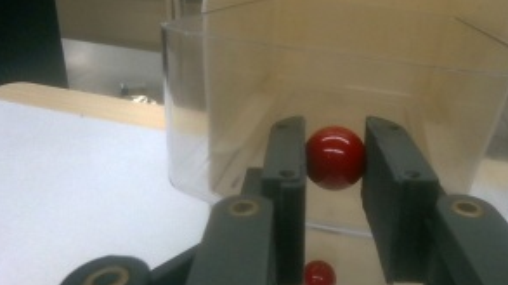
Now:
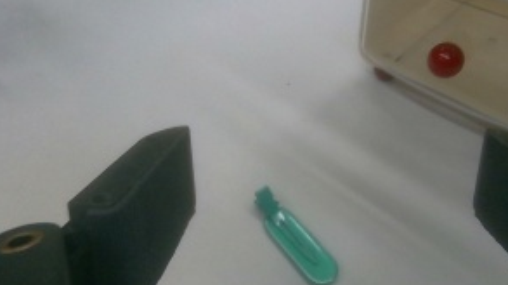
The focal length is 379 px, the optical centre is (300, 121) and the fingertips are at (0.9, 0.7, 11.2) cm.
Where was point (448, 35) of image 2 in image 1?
[314, 253]
